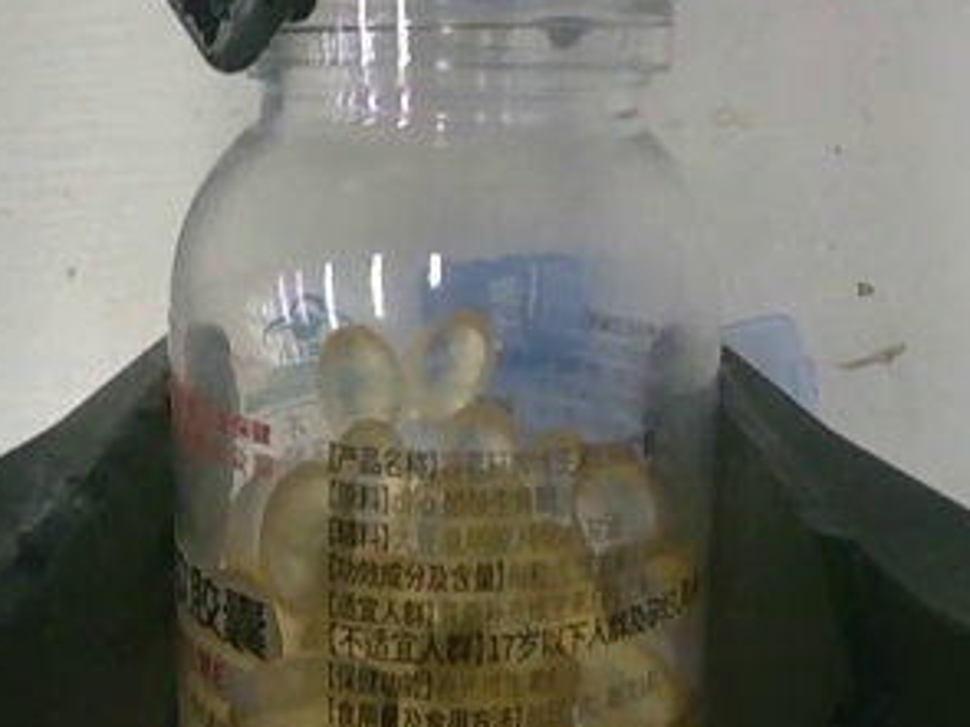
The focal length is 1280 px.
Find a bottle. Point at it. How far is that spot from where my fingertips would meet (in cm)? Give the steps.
Where the fingertips would meet: pixel (446, 358), depth ~ 14.9 cm
Bottle: pixel (442, 297), depth ~ 10.2 cm
Forward = object depth - fingertip depth = 10.2 - 14.9 = -4.7 cm
Right of the fingertips ~ 0.0 cm
Down from the fingertips ~ -1.0 cm
Straight-line distance = sqrt(forward**2 + right**2 + down**2) = sqrt((-4.7)**2 + 0.0**2 + (-1.0)**2) = 4.8 cm
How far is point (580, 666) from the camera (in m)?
0.104
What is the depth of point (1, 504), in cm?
9.3
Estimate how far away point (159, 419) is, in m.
0.116
